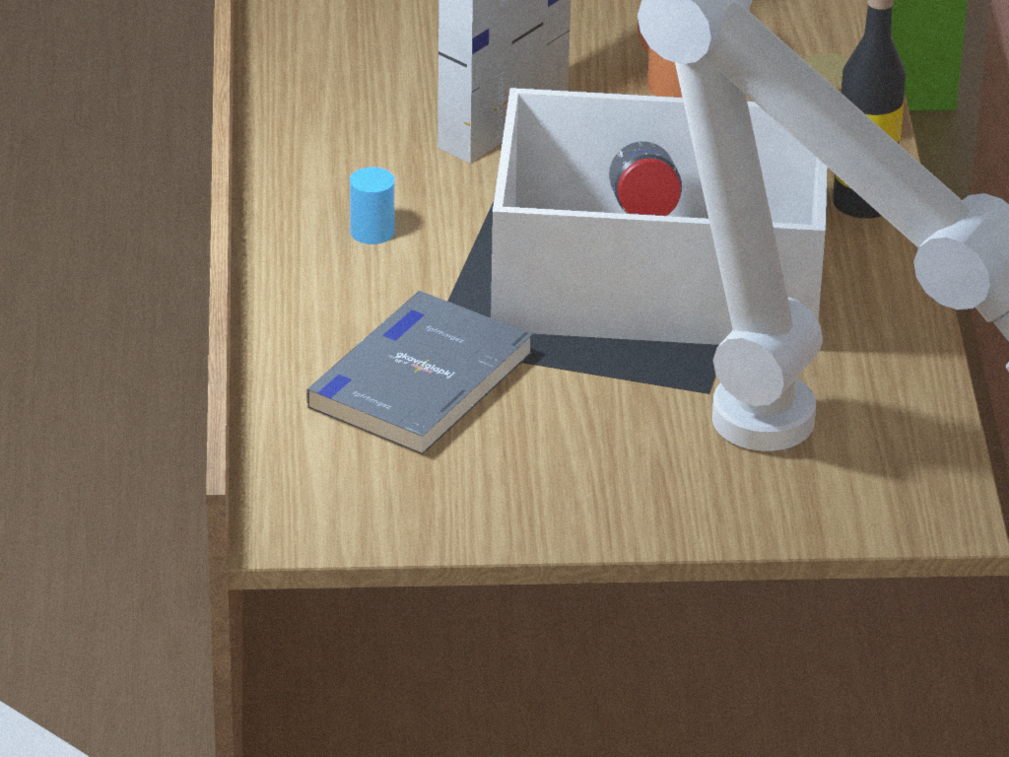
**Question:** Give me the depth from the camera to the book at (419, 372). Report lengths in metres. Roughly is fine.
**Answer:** Its depth is about 4.6 meters.

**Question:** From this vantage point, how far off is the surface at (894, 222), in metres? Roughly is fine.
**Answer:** 4.3 meters from the camera.

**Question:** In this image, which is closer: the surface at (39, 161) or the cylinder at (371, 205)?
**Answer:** I'd say the cylinder at (371, 205).

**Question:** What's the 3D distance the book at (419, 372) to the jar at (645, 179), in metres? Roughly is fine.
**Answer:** My estimate is 0.4 meters.

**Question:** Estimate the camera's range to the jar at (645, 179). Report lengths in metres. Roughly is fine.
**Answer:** Around 4.7 meters.

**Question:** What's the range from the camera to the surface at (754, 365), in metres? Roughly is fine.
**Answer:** Roughly 4.5 meters.

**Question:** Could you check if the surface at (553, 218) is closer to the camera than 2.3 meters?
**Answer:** nope

